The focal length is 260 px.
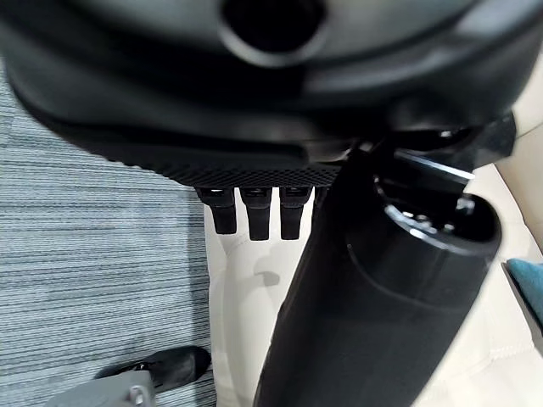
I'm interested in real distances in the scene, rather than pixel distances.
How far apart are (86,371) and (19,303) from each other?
0.201m

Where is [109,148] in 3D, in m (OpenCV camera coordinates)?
(-0.041, -0.015, 0.061)

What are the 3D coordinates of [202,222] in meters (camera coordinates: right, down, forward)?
(-0.227, 0.026, 0.714)

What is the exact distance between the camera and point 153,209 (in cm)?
67.2

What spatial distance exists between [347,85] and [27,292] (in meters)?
0.766

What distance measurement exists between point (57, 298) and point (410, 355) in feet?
2.401

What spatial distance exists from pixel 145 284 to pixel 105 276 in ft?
0.284

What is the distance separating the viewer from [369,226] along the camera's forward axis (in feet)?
0.180

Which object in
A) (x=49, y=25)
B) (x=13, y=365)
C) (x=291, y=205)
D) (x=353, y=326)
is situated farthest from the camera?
(x=13, y=365)

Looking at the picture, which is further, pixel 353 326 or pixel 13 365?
pixel 13 365

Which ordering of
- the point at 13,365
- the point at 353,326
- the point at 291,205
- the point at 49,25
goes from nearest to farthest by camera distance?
the point at 49,25
the point at 353,326
the point at 291,205
the point at 13,365

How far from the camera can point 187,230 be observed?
691mm

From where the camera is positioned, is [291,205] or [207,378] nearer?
[291,205]

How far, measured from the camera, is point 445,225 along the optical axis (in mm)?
56

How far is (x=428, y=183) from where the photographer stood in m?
0.058

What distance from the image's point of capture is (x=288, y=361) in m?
0.077

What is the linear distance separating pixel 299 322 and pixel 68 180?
77.8 cm

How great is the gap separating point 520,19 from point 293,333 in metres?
0.081

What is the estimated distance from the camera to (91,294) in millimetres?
575

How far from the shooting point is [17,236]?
56.2 centimetres

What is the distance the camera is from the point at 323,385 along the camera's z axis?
0.071 metres

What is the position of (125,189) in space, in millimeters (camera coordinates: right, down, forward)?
(-407, -61, 664)

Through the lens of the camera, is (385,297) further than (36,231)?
No
